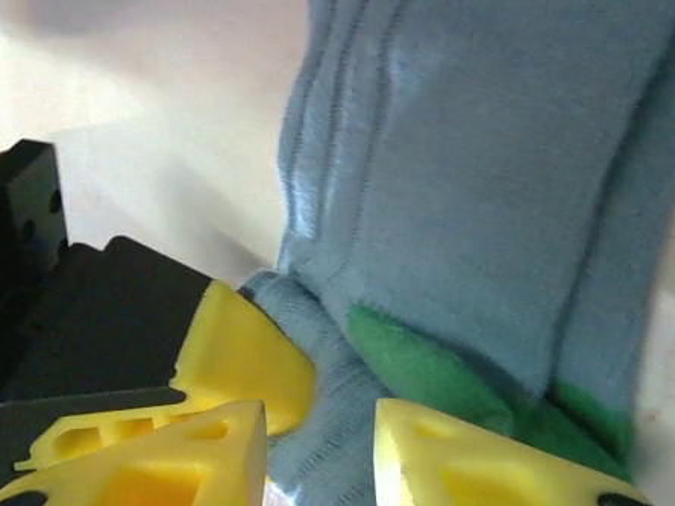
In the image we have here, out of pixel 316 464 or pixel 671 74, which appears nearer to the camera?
pixel 671 74

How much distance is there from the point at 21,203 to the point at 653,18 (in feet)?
0.441

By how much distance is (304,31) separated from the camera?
0.476 feet

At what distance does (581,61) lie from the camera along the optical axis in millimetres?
99

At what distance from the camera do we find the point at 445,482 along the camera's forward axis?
0.070 meters

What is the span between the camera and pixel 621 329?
0.361 feet

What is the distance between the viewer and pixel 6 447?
0.405 feet

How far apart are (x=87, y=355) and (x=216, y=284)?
0.035 meters

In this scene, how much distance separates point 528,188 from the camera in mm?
114

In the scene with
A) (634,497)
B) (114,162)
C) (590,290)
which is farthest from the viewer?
(114,162)

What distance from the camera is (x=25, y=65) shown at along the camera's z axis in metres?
0.324

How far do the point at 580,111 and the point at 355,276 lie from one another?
0.223ft

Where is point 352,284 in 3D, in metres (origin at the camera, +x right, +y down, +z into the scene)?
(0.004, 0.008, 0.151)

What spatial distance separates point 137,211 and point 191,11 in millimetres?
111

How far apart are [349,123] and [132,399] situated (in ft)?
0.258

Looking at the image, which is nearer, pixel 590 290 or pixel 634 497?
pixel 634 497

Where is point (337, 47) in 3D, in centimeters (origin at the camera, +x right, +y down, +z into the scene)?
(0.0, -4.9, 13.8)

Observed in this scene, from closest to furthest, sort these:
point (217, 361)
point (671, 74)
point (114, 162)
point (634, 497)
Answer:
point (634, 497) < point (671, 74) < point (217, 361) < point (114, 162)

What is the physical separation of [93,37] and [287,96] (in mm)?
132

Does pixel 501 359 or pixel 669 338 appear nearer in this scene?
pixel 669 338

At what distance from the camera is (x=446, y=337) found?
134 millimetres

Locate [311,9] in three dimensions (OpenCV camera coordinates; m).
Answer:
(-0.006, -0.059, 0.141)

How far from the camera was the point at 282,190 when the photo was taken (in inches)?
6.60
